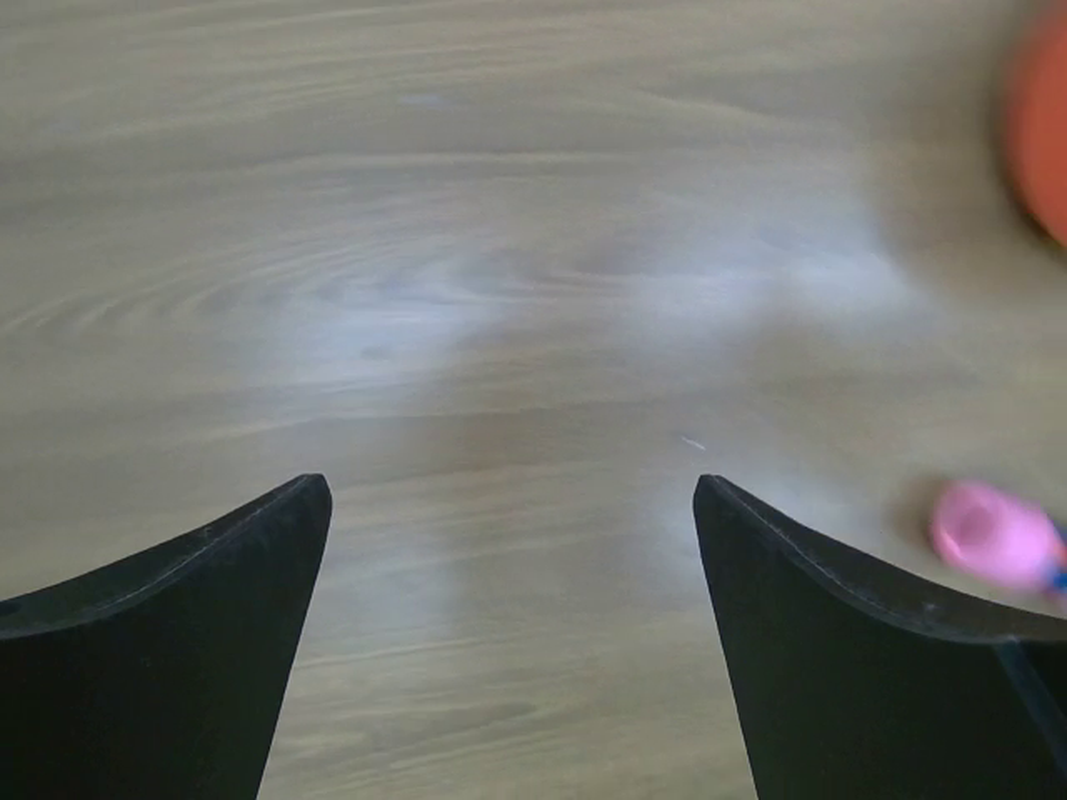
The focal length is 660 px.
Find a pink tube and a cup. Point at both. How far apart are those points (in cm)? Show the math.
Pink tube: pixel (991, 532), depth ≈ 30.0 cm
Cup: pixel (1042, 132), depth ≈ 29.2 cm
Offset in the image plane ≈ 18.3 cm
Depth offset = 30.0 − 29.2 = 0.8 cm
Straight-line distance = √(offset in the image plane² + depth offset²) = √(18.3² + 0.8²) = 18.3 cm
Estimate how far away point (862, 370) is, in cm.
32.6
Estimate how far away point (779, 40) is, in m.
0.31
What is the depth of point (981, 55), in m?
0.32
